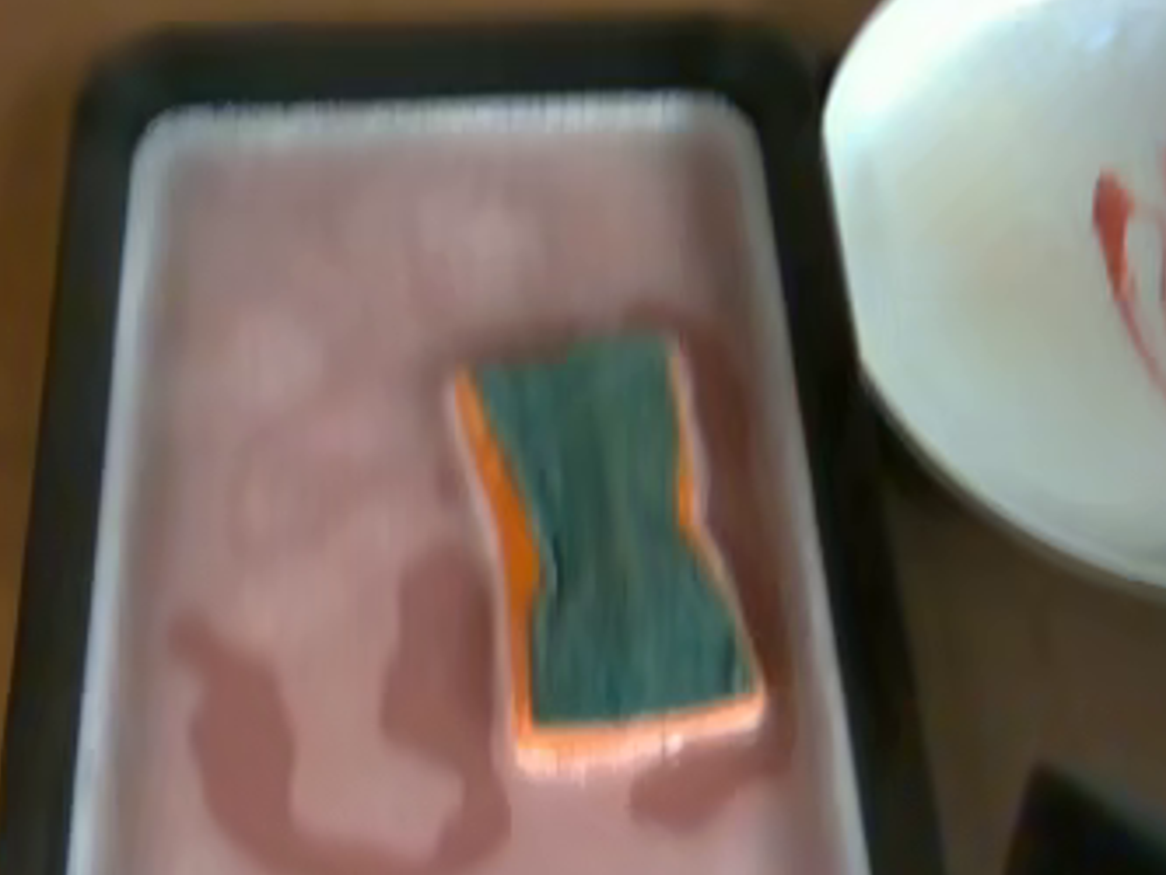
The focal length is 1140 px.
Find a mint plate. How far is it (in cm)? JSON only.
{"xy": [1157, 239], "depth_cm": 30.8}
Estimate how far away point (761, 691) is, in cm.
25.4
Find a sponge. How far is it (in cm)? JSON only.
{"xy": [614, 540], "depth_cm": 26.4}
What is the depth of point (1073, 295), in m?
0.303
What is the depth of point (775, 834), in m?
0.253
